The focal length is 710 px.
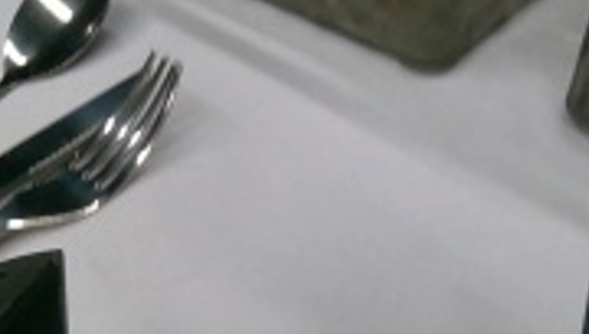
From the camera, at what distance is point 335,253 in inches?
7.04

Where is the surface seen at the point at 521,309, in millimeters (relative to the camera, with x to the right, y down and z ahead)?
(52, 33, 163)

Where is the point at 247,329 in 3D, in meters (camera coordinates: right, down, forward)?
(-0.011, 0.038, 0.163)

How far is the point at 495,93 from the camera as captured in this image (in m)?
0.220

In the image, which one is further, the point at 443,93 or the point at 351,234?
the point at 443,93

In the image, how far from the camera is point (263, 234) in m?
0.185

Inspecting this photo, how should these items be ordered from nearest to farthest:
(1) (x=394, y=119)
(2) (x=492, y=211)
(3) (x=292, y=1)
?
(2) (x=492, y=211) < (1) (x=394, y=119) < (3) (x=292, y=1)

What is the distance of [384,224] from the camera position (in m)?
0.184

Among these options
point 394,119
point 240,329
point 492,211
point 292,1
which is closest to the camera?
point 240,329

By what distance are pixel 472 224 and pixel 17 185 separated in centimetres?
12.5

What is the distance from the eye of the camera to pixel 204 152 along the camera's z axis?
0.688 feet

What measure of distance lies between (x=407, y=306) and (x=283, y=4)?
0.132 meters

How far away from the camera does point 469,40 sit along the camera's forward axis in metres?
0.229

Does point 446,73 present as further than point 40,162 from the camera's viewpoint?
Yes

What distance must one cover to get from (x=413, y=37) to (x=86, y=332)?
0.130 meters

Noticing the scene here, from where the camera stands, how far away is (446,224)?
0.601ft

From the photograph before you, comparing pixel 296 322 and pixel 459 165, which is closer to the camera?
pixel 296 322

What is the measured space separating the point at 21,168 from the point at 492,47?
0.151 meters

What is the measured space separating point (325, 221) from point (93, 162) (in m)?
0.070

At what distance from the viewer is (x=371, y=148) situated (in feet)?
0.676

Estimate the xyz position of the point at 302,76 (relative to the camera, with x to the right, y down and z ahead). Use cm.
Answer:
(0.2, -2.8, 23.2)

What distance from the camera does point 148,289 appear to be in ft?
0.570

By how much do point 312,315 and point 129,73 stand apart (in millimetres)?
118
